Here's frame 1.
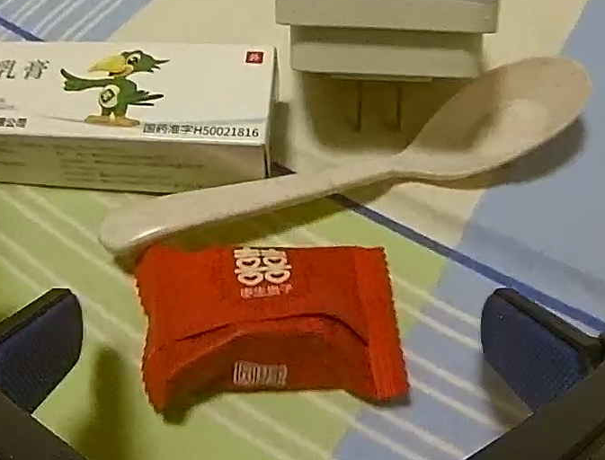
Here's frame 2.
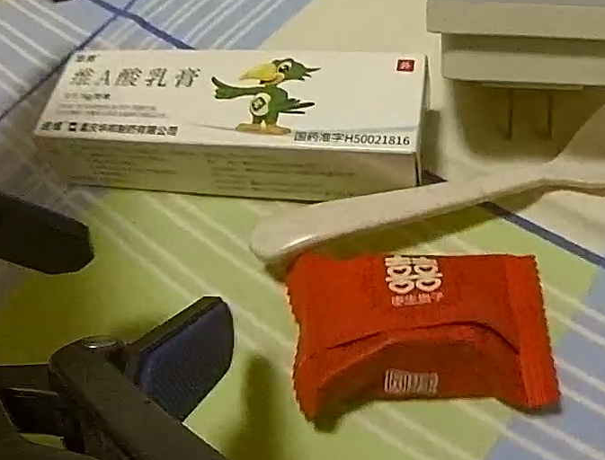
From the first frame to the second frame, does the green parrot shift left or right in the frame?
right

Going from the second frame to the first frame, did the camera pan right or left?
right

